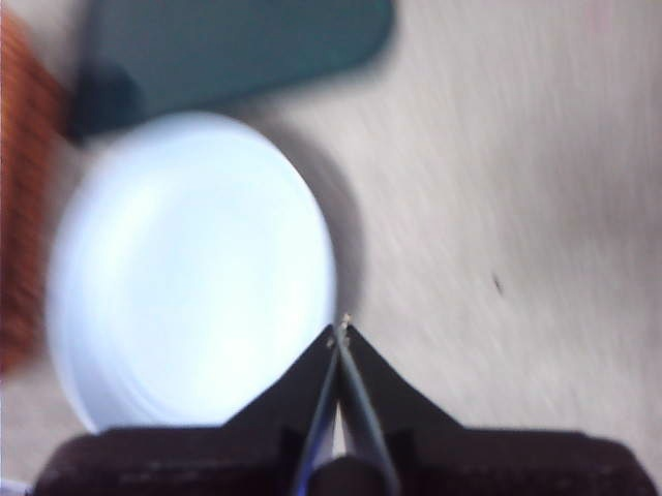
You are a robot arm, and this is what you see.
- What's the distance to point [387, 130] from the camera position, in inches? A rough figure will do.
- 10 inches
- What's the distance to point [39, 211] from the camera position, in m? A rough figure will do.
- 0.35 metres
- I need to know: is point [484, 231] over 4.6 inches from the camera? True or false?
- true
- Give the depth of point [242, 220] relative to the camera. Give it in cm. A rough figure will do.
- 29 centimetres
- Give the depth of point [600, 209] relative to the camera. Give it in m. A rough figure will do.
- 0.21 metres
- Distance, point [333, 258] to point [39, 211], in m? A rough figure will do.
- 0.24 metres
